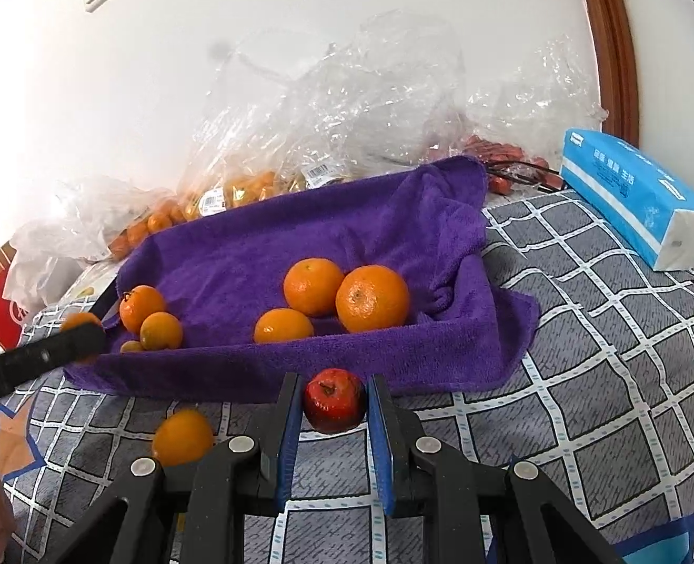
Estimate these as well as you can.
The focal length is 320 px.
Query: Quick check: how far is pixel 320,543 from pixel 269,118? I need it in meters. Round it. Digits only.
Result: 0.44
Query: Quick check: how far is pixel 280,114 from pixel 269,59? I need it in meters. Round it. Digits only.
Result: 0.11
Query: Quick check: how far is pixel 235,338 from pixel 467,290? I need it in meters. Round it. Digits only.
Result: 0.15
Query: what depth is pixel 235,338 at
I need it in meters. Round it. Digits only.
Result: 0.21
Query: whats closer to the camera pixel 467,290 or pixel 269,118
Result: pixel 467,290
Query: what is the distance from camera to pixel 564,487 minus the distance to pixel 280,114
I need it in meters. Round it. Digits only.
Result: -0.30
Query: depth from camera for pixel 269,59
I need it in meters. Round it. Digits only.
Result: 0.38
